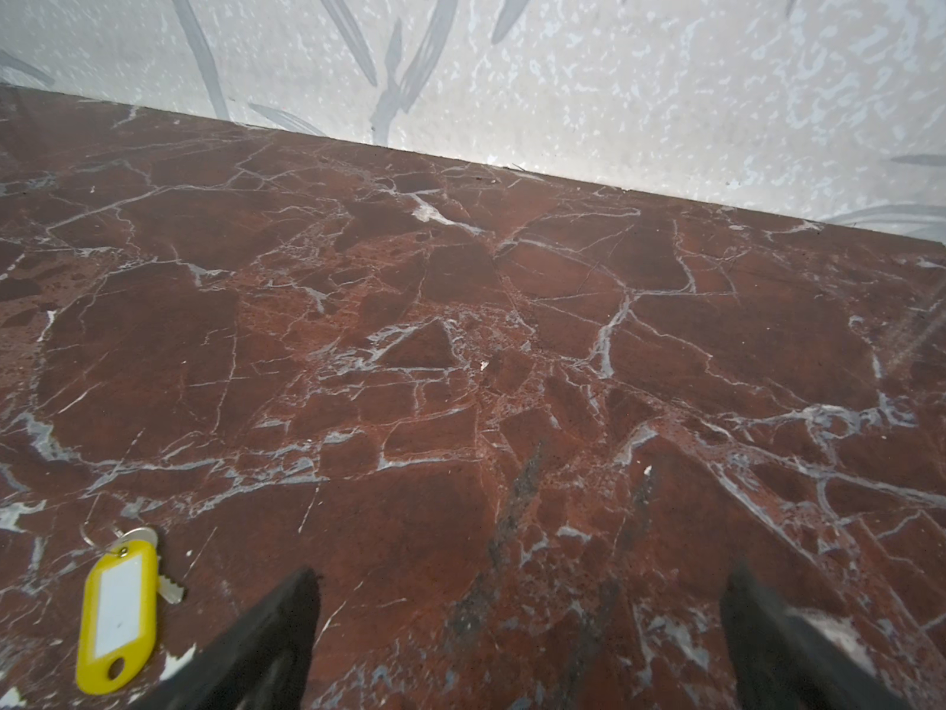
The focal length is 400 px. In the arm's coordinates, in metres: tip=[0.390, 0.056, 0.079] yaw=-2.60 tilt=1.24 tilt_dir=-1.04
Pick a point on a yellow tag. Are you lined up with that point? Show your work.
Yellow tag: at (117, 617)
Spot straight below the gripper: (503, 653)
Error right in the image ≈ -0.139 m
Error up in the image ≈ 0.009 m
Image right, in the arm's axes = (cos(yaw), sin(yaw)) = (cos(-2.60), sin(-2.60)) = (-0.857, -0.516)
Image up, in the arm's axes = (-sin(yaw), cos(yaw)) = (0.516, -0.857)
Move = error right × image right + error up × image up = -0.139 × (-0.857, -0.516) + 0.009 × (0.516, -0.857) = (0.124, 0.064) m
New position = tip + move = (0.390, 0.056) + (0.124, 0.064) = (0.514, 0.120) m
Distance to move = √(0.124² + 0.064²) = 0.140 m
Lined up (within 0.02 m)? 0.140 ≥ 0.02, so no
